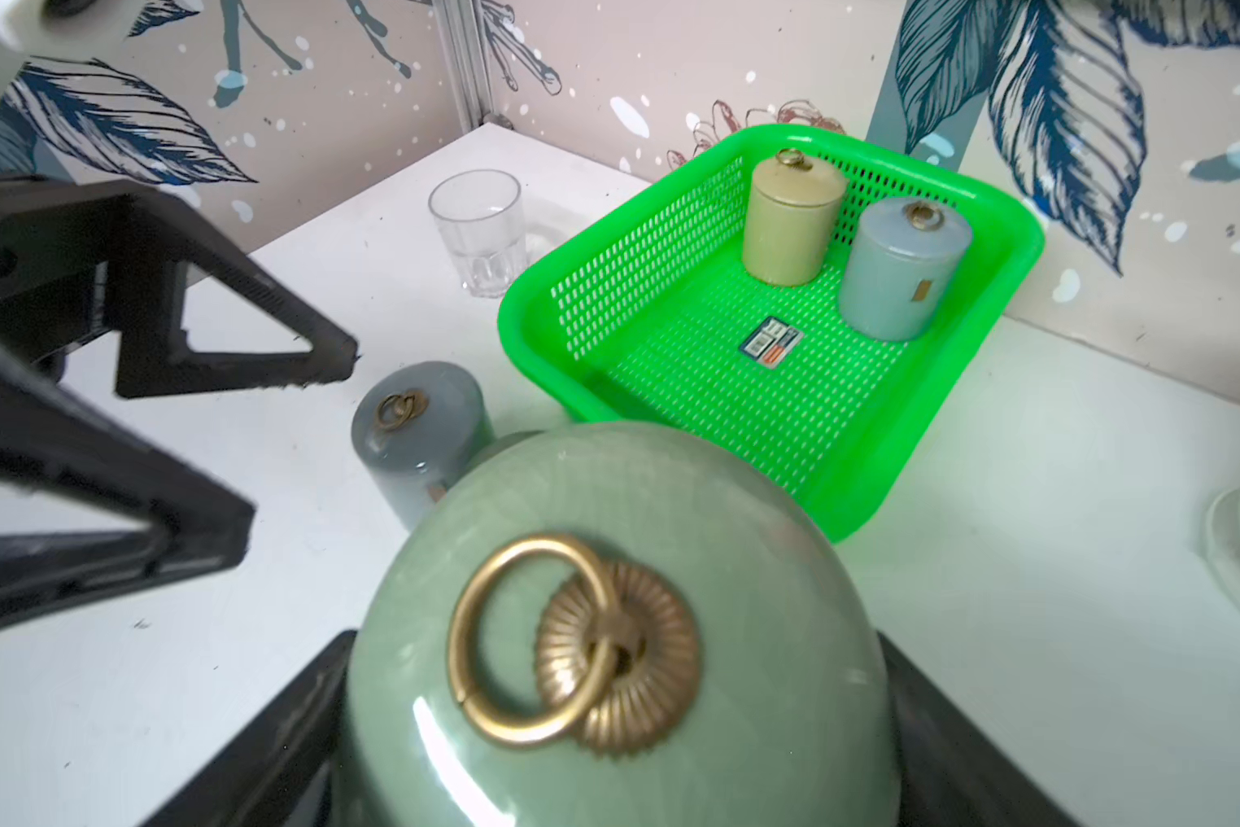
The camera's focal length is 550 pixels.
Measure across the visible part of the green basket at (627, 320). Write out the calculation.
Real size: about 26.2 cm
Edges: (605, 216), (953, 383)
Apparent size = sqrt((953 - 605)^2 + (383 - 216)^2) = 386 px
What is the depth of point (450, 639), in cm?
7.2
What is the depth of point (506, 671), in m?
0.070
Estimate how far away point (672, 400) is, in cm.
43.5
